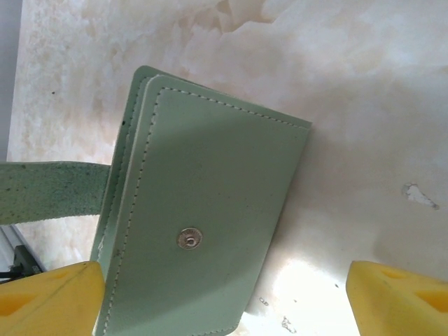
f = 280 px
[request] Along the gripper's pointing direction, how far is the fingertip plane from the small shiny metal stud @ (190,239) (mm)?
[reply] The along-axis distance from the fingertips to the small shiny metal stud @ (190,239) works out to 11 millimetres.
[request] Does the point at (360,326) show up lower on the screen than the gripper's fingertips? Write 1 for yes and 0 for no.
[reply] 1.
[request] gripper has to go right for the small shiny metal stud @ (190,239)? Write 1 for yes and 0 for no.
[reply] 0
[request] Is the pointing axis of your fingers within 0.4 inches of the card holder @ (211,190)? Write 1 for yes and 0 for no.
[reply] 0
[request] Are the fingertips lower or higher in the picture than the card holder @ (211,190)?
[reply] In the picture, the fingertips appear lower than the card holder @ (211,190).
